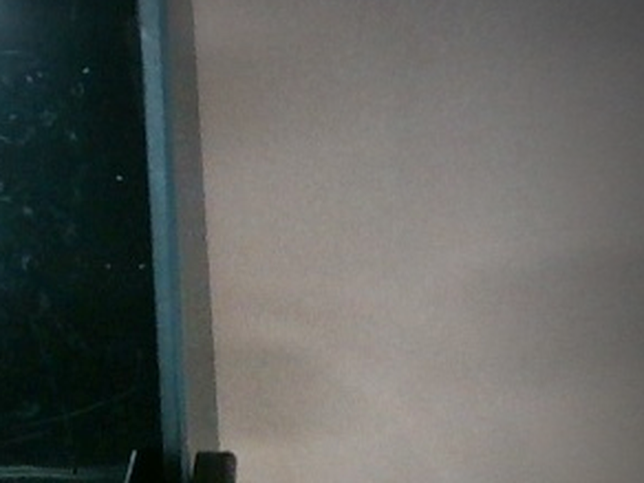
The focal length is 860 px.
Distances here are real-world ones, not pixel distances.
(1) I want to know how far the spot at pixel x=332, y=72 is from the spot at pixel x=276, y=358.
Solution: 8.1 centimetres
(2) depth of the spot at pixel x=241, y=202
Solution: 22.7 centimetres
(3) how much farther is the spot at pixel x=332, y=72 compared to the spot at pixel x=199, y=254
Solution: 4.8 centimetres
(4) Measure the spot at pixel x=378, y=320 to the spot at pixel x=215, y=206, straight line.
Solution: 5.5 centimetres
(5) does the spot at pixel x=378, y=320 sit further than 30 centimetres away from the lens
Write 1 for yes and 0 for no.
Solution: 0
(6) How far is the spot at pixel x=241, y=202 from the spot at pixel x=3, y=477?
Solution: 9.8 centimetres
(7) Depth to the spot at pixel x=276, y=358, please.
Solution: 24.1 centimetres
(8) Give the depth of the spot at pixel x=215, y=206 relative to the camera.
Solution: 22.6 centimetres
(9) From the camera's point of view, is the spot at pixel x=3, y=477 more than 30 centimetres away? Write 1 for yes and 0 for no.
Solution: 0
